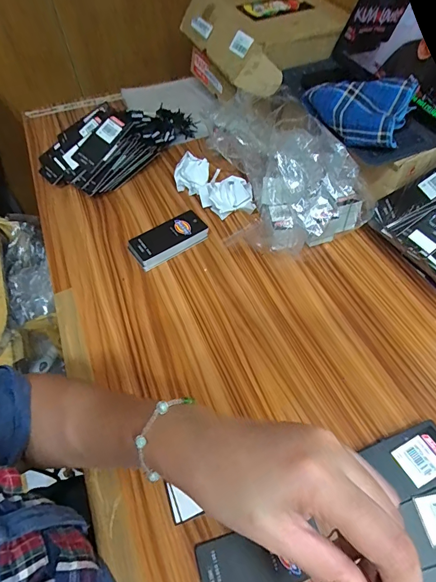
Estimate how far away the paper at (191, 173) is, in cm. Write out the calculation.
Endpoints: (190, 152), (190, 195)
Real size ≈ 7.0 cm
Size in pixels = 195 − 152 = 43 px
Focal length ≈ 360 px
Depth = focal length × real size / size in pixels = 360 × 7.0 / 43 = 58.6 cm
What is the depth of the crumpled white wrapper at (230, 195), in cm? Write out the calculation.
Endpoints: (199, 194), (253, 195)
Real size ≈ 8.3 cm
Size in pixels = √((253 − 199)² + (195 − 194)²) = 54 px
Depth = focal length × real size / size in pixels = 360 × 8.3 / 54 = 55.3 cm
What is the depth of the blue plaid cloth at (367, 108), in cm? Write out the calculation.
Endpoints: (302, 97), (416, 93)
Real size ≈ 14.9 cm
Size in pixels = √((416 − 302)² + (97 − 93)²) = 114 px
Depth = focal length × real size / size in pixels = 360 × 14.9 / 114 = 47.1 cm
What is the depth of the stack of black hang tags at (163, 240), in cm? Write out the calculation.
Endpoints: (134, 258), (202, 221)
Real size ≈ 11.3 cm
Size in pixels = √((202 − 134)² + (258 − 221)²) = 77 px
Depth = focal length × real size / size in pixels = 360 × 11.3 / 77 = 52.8 cm
